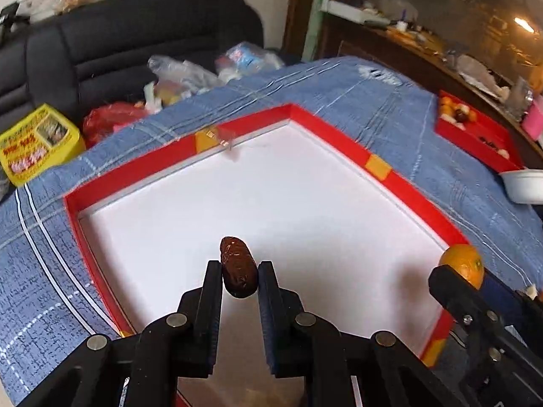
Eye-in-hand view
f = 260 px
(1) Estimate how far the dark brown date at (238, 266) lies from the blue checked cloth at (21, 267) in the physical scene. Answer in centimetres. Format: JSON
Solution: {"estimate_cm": 16.4}
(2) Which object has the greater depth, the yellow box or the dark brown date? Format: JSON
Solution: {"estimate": "yellow box"}
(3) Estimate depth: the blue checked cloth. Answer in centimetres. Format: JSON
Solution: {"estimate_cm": 14.2}
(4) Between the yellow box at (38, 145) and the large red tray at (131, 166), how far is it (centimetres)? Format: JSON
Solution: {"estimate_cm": 60.1}
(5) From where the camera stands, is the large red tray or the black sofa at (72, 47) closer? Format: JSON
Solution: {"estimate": "large red tray"}
